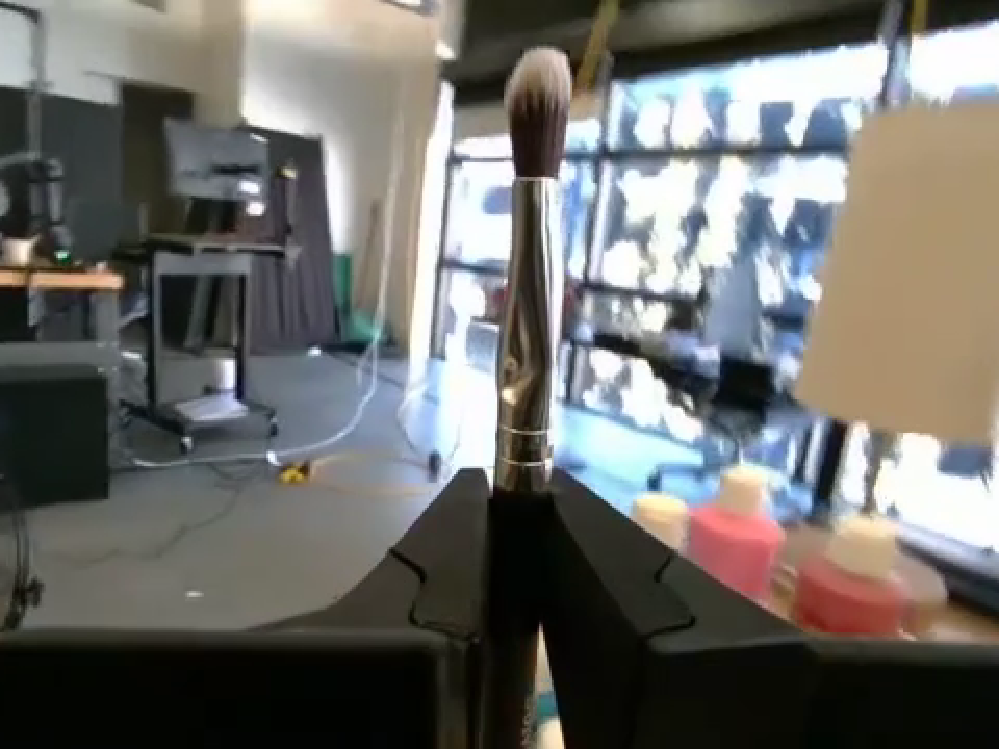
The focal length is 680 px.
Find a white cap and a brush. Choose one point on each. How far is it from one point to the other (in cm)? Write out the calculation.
White cap: pixel (864, 544), depth ≈ 32.4 cm
Brush: pixel (517, 469), depth ≈ 9.1 cm
Difference across the image ≈ 20.6 cm
Depth difference = 32.4 - 9.1 = 23.3 cm
Distance = sqrt(difference across the image^2 + depth difference^2) = sqrt(20.6^2 + 23.3^2) = 31.1 cm
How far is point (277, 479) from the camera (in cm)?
292.2
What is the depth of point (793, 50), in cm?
330.4
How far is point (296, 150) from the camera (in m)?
4.937
